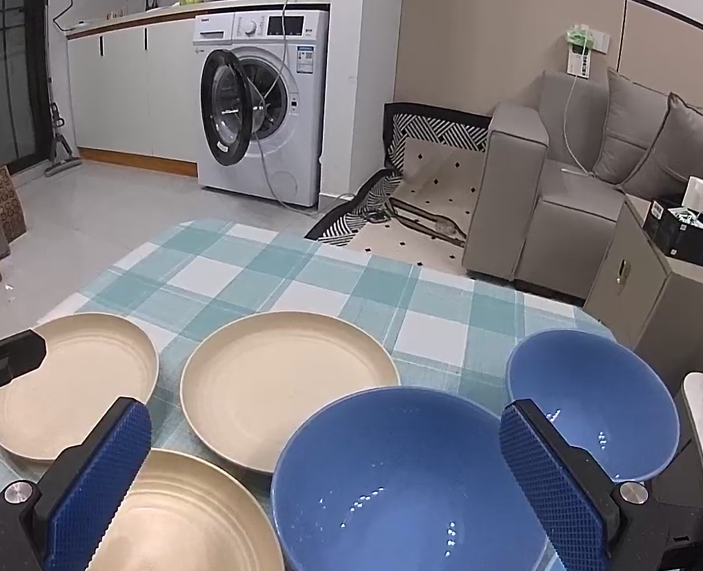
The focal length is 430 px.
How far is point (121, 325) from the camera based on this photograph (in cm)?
40.4

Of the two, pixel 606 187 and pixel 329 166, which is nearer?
pixel 606 187

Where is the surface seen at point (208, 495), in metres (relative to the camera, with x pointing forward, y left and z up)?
(0.273, 0.103, -0.156)

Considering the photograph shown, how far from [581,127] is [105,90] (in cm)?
248.3

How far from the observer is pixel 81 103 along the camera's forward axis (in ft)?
6.806

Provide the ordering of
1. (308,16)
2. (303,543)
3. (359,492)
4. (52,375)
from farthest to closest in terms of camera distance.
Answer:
(308,16)
(52,375)
(359,492)
(303,543)

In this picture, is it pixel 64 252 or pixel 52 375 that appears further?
pixel 64 252

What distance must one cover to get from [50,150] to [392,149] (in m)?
2.112

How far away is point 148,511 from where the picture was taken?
0.840ft

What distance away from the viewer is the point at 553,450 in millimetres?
83

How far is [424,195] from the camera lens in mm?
2018

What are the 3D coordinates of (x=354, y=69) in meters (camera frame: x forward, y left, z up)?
(1.432, -0.019, 0.804)

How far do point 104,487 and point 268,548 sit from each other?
0.204 m

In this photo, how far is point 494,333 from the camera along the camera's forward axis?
48.3cm

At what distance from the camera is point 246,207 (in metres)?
1.791

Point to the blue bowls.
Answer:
(410,505)

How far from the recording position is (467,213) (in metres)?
1.895

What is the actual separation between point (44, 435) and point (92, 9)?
2879mm
